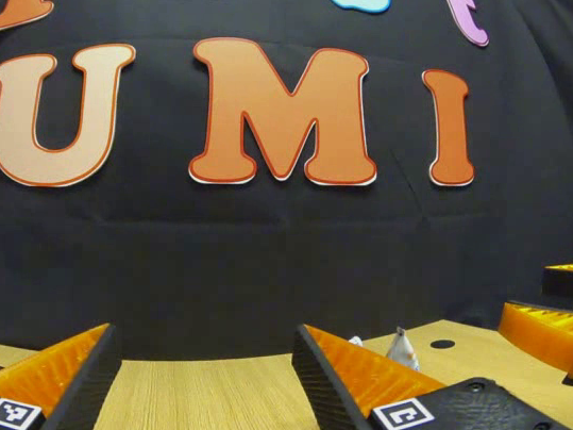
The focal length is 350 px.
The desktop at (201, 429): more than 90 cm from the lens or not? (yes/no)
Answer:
No
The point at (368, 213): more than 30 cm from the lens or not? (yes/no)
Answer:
Yes
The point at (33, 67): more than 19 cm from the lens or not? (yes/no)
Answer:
Yes
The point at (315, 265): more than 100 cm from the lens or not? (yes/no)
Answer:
No
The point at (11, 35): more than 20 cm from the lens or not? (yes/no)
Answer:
Yes
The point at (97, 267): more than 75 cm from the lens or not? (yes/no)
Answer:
No
